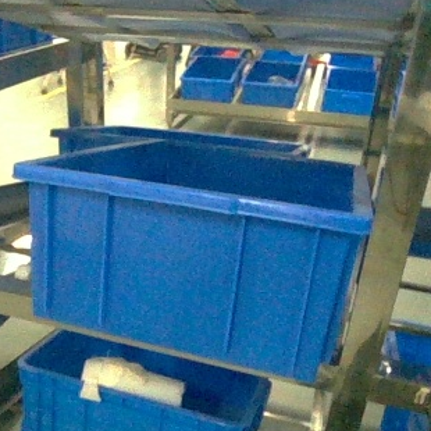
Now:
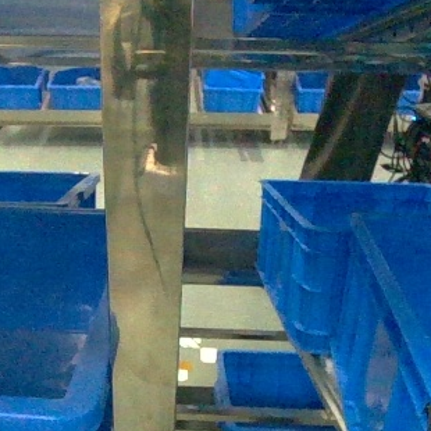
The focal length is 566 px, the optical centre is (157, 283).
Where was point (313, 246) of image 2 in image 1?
out of view
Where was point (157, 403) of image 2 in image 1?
[398, 240]
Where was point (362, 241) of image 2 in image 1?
out of view
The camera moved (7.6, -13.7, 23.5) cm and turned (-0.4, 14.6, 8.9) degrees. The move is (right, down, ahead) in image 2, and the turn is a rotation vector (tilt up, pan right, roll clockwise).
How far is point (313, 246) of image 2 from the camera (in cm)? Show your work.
Match in image 1: out of view, so can't triangulate
Estimated depth: about 69.0 cm
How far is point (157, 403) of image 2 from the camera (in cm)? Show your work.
Match in image 1: (398, 240)
Lens distortion: small
Without the rotation = (398, 240) rotated by (0.4, -14.6, -8.9) degrees = (233, 216)
Shift in y = 216 - 403 = -187 px
Pixels from centre = 216 - 283 = -67 px
Depth = (focal length * move down - pixels from centre * move ahead) / shift = (566 * (-13.7) - (-67) * 23.5) / (-187) = (-7754.2 - (-1574.5)) / (-187) = -6179.7 / (-187) = 33.0 cm
